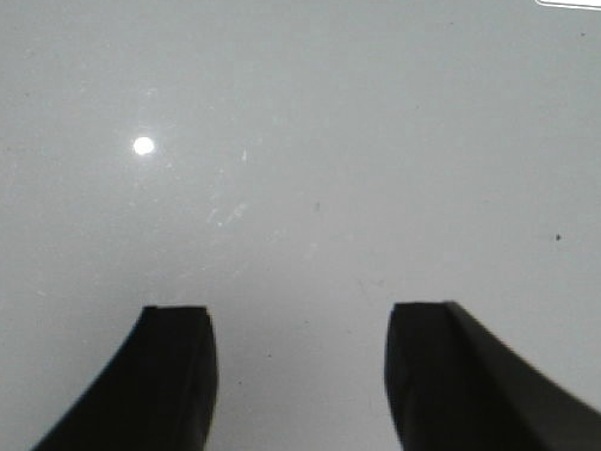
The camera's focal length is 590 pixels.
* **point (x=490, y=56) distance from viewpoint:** 42.7 cm
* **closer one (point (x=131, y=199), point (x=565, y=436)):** point (x=565, y=436)
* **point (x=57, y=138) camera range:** 38.3 cm
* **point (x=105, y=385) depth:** 8.8 cm
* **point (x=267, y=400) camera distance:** 32.3 cm
